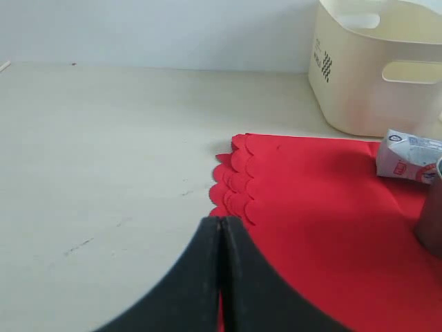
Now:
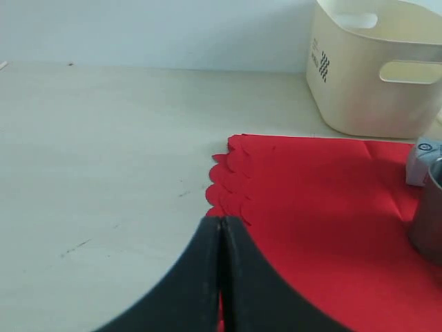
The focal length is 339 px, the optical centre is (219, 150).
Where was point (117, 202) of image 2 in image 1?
[121, 201]
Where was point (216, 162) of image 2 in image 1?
[220, 162]
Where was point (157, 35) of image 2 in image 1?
[159, 35]
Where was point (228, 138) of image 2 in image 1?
[232, 137]
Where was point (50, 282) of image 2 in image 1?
[54, 281]
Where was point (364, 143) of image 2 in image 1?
[368, 144]
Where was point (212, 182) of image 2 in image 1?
[215, 182]
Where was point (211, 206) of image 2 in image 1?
[215, 206]
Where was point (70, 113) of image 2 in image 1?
[73, 113]
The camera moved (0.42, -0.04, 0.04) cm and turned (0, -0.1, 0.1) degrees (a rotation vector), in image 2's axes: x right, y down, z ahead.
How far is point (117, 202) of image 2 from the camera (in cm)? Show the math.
In image 1: (121, 201)
Lens distortion: small
Without the rotation = (121, 201) rotated by (0, 0.1, -0.1) degrees = (122, 201)
Parallax in x = 122 - 117 = 5 px, too small to triangulate
Depth ≈ 36.4 cm
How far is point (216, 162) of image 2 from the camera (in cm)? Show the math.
In image 1: (220, 162)
Lens distortion: small
Without the rotation = (220, 162) rotated by (0, 0.1, -0.1) degrees = (221, 162)
Parallax in x = 221 - 216 = 5 px, too small to triangulate
Depth ≈ 42.3 cm
